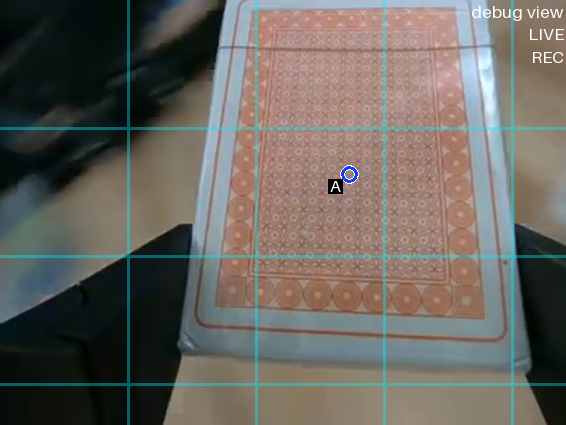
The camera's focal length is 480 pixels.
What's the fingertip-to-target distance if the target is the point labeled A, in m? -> About 0.020 meters
